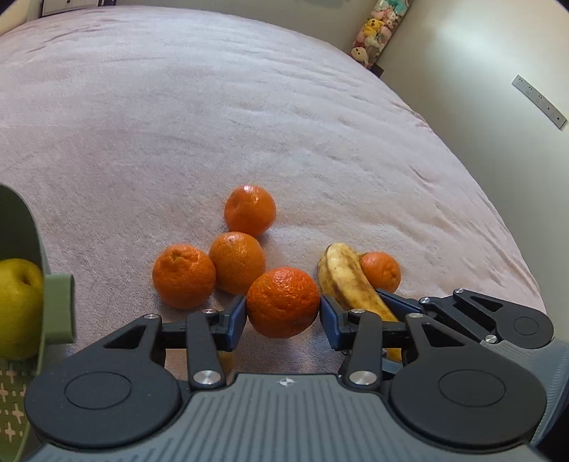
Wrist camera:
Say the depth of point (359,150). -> 43.3 centimetres.
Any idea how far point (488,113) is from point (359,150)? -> 148.8 centimetres.
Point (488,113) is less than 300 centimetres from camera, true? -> Yep.
